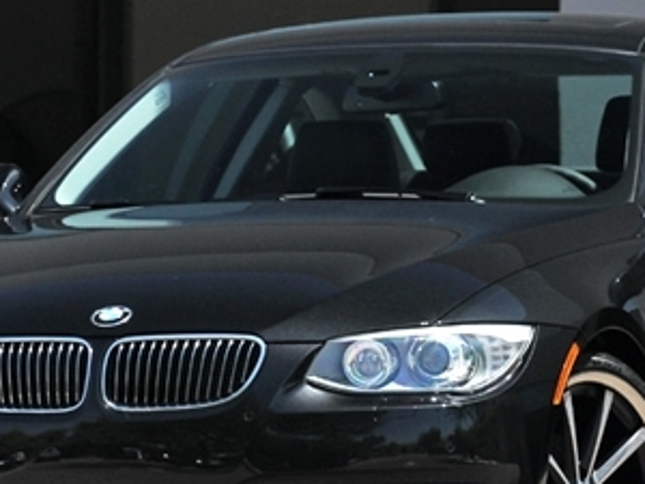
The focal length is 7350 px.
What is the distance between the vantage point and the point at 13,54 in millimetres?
43428

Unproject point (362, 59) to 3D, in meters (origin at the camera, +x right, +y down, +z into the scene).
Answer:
(0.10, -0.46, 18.45)

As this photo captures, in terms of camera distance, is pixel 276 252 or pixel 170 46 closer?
pixel 276 252

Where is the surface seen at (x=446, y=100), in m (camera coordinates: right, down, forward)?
(0.30, -0.35, 18.01)

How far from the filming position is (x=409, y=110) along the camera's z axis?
1798cm

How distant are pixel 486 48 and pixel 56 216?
1249 millimetres

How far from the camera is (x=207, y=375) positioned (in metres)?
15.5

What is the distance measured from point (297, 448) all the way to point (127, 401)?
16.3 inches

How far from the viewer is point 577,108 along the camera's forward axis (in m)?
17.5

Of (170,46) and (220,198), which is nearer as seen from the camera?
(220,198)

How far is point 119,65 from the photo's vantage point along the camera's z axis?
43.2 m

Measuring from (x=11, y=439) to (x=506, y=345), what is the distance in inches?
42.2

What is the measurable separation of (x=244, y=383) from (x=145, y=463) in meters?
0.27

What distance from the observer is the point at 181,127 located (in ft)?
60.6

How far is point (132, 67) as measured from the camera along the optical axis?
43.0 meters

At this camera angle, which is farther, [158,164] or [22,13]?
[22,13]

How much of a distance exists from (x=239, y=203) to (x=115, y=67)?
84.3ft

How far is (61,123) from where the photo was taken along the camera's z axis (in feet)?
141

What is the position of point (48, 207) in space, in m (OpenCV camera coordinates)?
(-0.68, -0.08, 18.11)

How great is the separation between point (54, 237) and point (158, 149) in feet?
4.51

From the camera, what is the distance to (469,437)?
50.7ft

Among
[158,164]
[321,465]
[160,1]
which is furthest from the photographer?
[160,1]

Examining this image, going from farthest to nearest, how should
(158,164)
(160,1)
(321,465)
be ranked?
(160,1)
(158,164)
(321,465)
